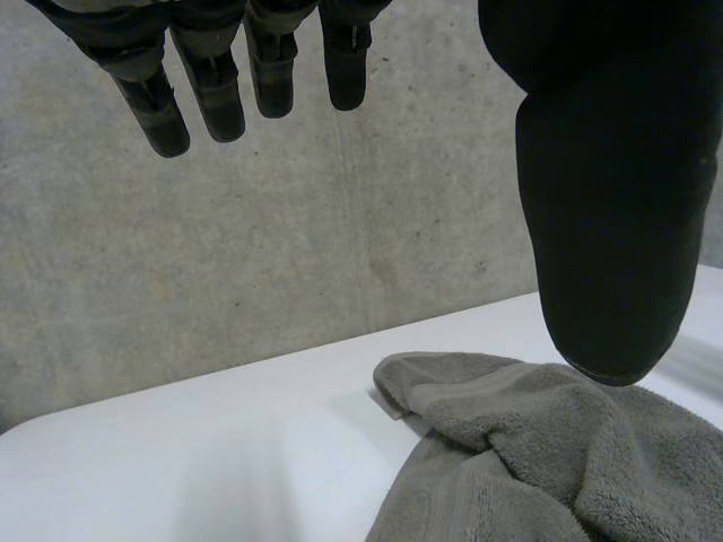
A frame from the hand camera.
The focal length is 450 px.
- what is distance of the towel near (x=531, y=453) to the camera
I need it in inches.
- Roughly 14.3 inches
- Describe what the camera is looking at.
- A crumpled grey towel lies on a smooth white surface in front of a bare concrete wall. The black fingers and thumb of a robotic hand reach down into view from the top.
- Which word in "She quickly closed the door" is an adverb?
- Quickly
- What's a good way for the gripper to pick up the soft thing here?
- Pinch a raised fold and lift.
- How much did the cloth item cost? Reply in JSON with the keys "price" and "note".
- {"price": null, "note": "The price can't be told from the photo."}
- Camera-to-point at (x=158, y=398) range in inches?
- Roughly 25.0 inches
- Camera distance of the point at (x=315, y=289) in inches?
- Roughly 28.0 inches
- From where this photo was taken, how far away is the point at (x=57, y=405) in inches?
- Roughly 25.0 inches
